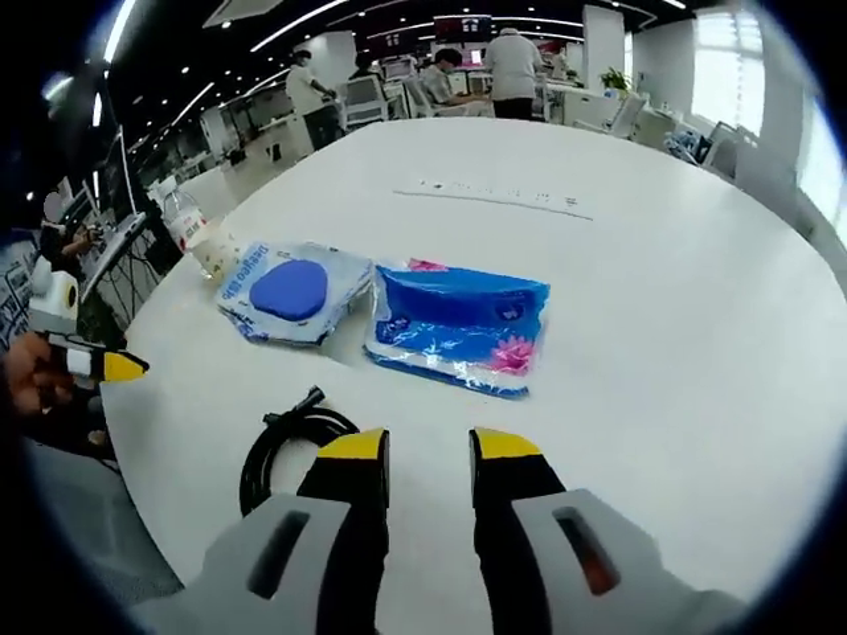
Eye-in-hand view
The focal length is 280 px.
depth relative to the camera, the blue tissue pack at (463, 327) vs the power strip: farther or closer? Closer
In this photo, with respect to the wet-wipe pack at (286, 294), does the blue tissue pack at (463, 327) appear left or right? Right
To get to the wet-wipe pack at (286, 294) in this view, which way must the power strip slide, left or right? Left
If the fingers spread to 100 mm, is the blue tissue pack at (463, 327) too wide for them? No
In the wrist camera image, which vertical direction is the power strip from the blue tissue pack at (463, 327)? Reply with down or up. Up
